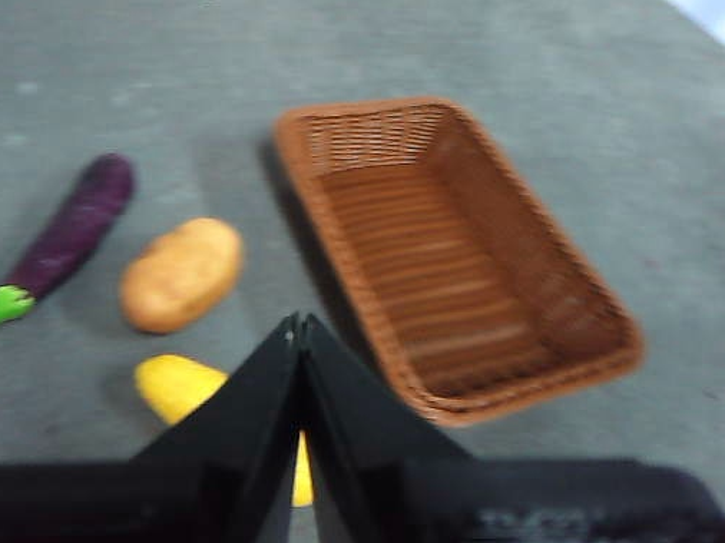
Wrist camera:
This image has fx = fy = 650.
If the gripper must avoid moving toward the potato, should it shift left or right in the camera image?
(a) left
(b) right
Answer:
b
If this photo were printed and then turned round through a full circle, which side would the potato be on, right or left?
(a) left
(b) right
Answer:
a
